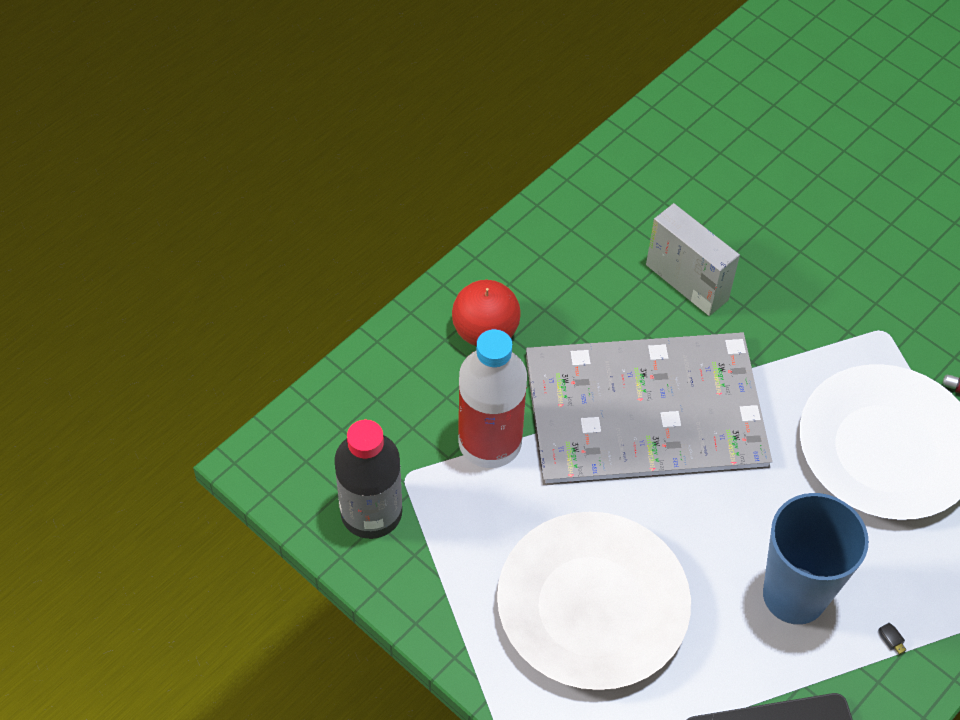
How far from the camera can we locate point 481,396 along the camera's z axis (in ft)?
4.561

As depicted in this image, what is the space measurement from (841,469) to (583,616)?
0.930ft

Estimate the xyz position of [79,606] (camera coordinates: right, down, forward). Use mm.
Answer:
(-574, 353, 2316)

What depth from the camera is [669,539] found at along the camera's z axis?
1.449 m

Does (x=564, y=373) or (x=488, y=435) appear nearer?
(x=488, y=435)

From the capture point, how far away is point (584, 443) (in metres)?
1.489

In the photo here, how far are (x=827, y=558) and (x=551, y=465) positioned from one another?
0.259m

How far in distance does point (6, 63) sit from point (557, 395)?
68.66 inches

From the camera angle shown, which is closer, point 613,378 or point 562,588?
point 562,588

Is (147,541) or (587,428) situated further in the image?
(147,541)

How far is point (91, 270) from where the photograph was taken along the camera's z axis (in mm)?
2641

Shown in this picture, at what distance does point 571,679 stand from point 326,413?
0.350m

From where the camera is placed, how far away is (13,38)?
2921 millimetres

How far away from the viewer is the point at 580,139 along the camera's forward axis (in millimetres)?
2813

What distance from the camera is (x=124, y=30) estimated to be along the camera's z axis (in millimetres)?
2937

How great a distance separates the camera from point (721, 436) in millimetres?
1496

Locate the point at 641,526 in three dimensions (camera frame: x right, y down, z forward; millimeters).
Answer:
(143, 148, 1432)

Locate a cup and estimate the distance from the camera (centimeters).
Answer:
(813, 549), 140.4 centimeters
